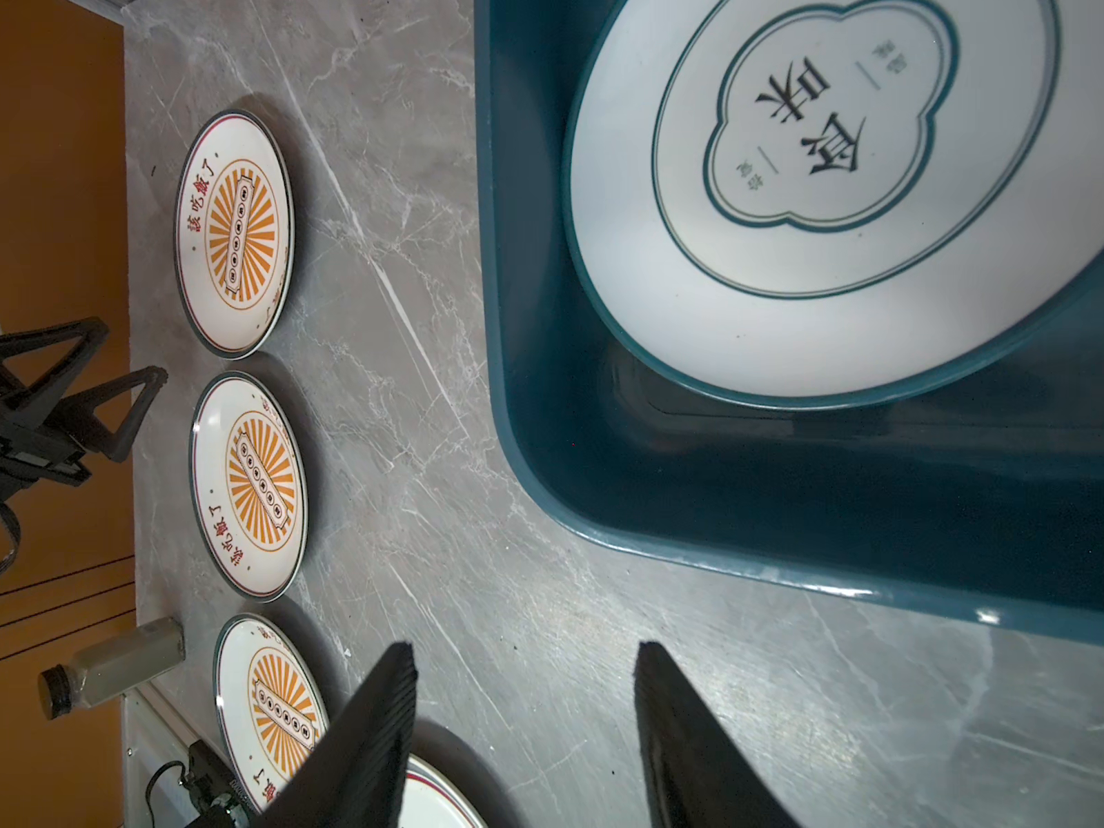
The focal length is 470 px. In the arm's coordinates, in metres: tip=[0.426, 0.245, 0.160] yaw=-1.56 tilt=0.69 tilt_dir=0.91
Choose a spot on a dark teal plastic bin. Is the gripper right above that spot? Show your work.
Dark teal plastic bin: at (1001, 501)
Where the gripper would land: (632, 554)
Error right in the picture ≈ 0.100 m
Error up in the picture ≈ 0.018 m
Picture right, in the arm's axes = (cos(yaw), sin(yaw)) = (cos(-1.56), sin(-1.56)) = (0.011, -1.000)
Picture up, in the arm's axes = (-sin(yaw), cos(yaw)) = (1.000, 0.011)
Move = error right × picture right + error up × picture up = 0.100 × (0.011, -1.000) + 0.018 × (1.000, 0.011) = (0.019, -0.100) m
Target = tip + move = (0.426, 0.245) + (0.019, -0.100) = (0.445, 0.145) m
Length of the move = √(0.019² + (-0.100)²) = 0.102 m
Lined up (within 0.02 m)? 0.102 ≥ 0.02, so no
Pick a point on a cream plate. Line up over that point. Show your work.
Cream plate: at (232, 199)
Where the gripper would land: (632, 554)
Error right in the picture ≈ -0.369 m
Error up in the picture ≈ 0.190 m
Picture right, in the arm's axes = (cos(yaw), sin(yaw)) = (cos(-1.56), sin(-1.56)) = (0.011, -1.000)
Picture up, in the arm's axes = (-sin(yaw), cos(yaw)) = (1.000, 0.011)
Move = error right × picture right + error up × picture up = -0.369 × (0.011, -1.000) + 0.190 × (1.000, 0.011) = (0.186, 0.371) m
Target = tip + move = (0.426, 0.245) + (0.186, 0.371) = (0.612, 0.616) m
Length of the move = √(0.186² + 0.371²) = 0.415 m
Lined up already (within 0.02 m)? 0.415 ≥ 0.02, so no
